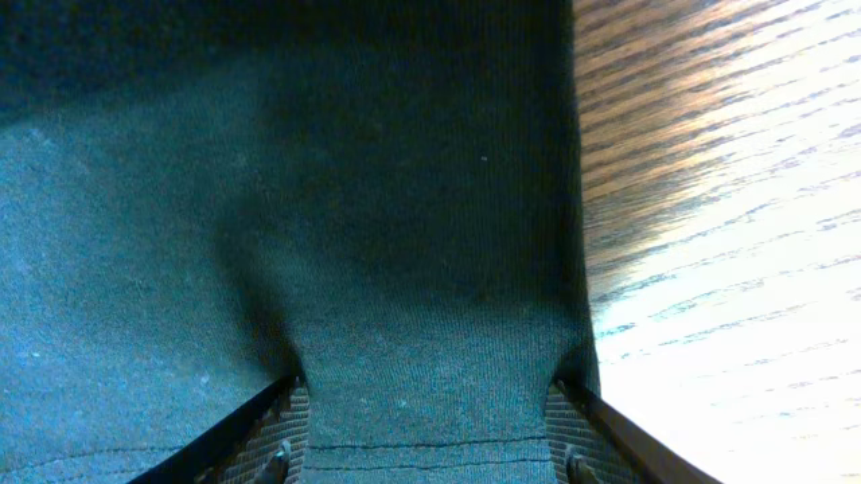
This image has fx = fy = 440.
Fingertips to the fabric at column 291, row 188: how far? 5.4 centimetres
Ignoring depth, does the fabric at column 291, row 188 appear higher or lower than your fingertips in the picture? higher
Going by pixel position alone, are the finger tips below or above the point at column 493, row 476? above
